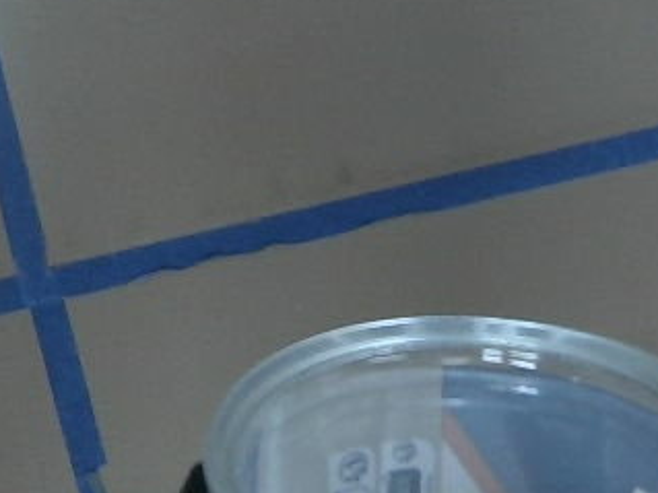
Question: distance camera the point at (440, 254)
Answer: 28.0 centimetres

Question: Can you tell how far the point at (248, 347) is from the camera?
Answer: 28.3 centimetres

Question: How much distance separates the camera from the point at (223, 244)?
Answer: 27.9 centimetres

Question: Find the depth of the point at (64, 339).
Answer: 28.2 centimetres

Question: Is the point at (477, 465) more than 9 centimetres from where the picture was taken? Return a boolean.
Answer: True

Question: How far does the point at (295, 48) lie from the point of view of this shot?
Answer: 27.1 centimetres

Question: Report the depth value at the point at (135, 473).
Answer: 28.7 centimetres

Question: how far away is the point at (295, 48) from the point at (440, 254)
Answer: 7.3 centimetres

